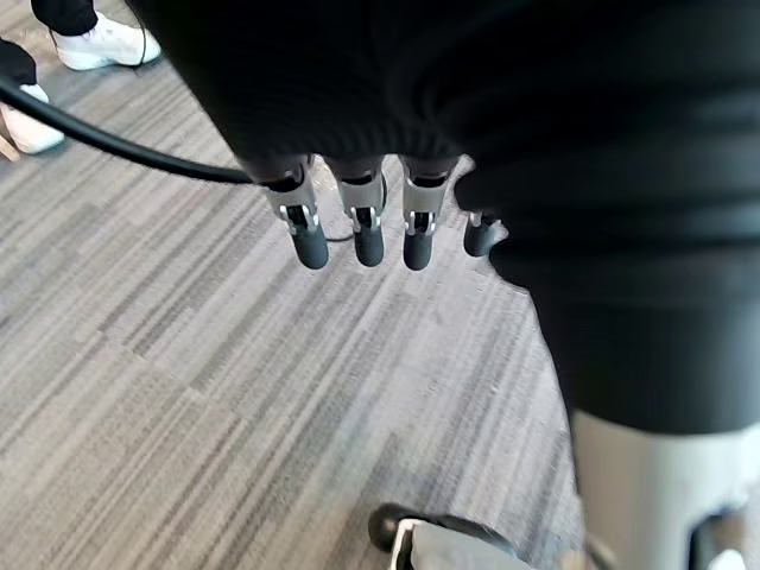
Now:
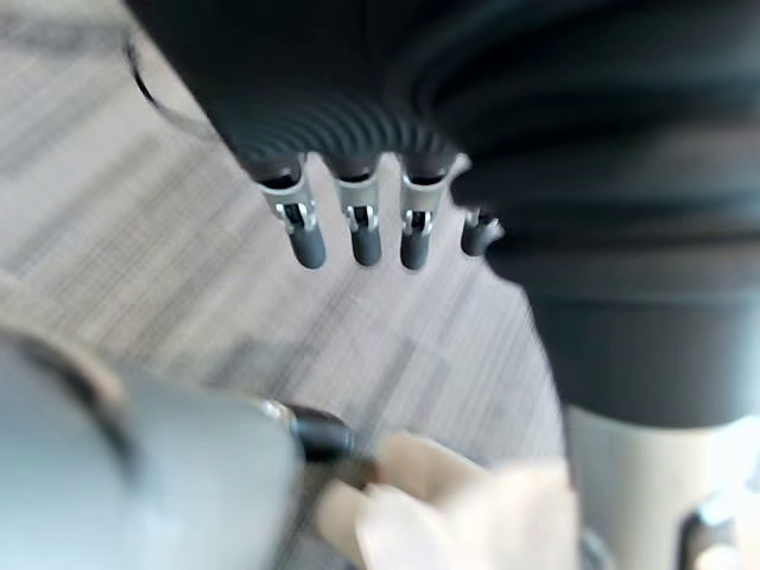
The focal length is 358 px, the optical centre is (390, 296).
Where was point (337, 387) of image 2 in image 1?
[503, 503]
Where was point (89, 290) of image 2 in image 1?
[269, 408]
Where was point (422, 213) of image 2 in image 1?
on the gripper
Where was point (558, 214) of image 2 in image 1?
on the gripper
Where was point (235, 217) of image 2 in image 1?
[382, 327]
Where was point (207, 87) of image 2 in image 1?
on the gripper
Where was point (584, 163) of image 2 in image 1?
on the gripper
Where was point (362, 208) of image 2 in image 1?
on the gripper
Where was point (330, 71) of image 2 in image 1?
on the gripper
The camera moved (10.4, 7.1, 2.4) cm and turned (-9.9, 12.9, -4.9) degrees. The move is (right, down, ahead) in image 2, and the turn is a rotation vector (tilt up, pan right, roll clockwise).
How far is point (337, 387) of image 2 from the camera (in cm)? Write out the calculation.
In image 1: (503, 503)
Lens distortion: small
Corrected for the turn = (503, 503) rotated by (9.9, -12.9, 4.9) degrees = (400, 426)
Disparity in x = 400 - 337 = 63 px
Pixels from centre = 400 - 390 = 10 px
Depth = (focal length × move right - pixels from centre × move ahead) / disparity = (358 × 10.4 - 10 × 2.4) / 63 = (3723.2 - 24) / 63 = 3699.2 / 63 = 58.7 cm
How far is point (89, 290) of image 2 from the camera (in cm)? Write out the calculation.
In image 1: (269, 408)
Lens distortion: small
Corrected for the turn = (269, 408) rotated by (9.9, -12.9, 4.9) degrees = (169, 336)
Disparity in x = 169 - 89 = 80 px
Pixels from centre = 169 - 390 = -221 px
Depth = (focal length × move right - pixels from centre × move ahead) / disparity = (358 × 10.4 - (-221) × 2.4) / 80 = (3723.2 - (-530.4)) / 80 = 4253.6 / 80 = 53.2 cm
